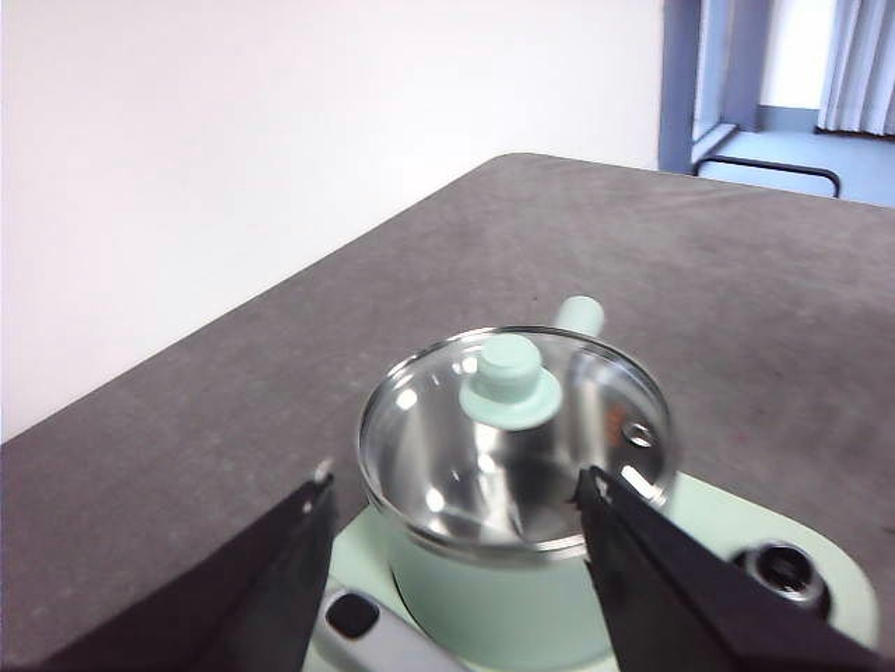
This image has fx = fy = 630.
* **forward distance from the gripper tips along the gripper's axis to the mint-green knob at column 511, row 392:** 0.165 m
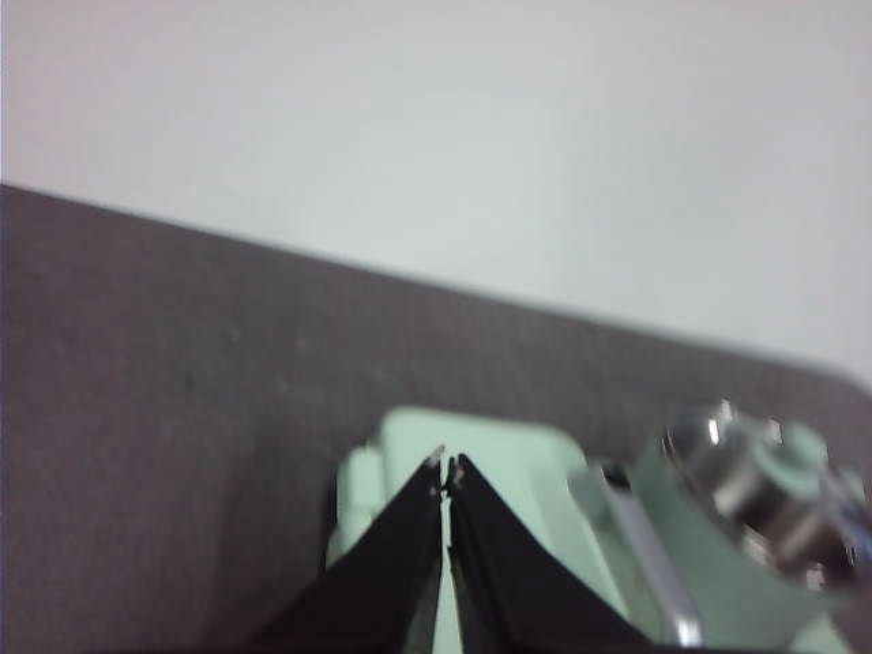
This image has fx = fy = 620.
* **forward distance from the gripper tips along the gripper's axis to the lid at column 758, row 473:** 0.280 m
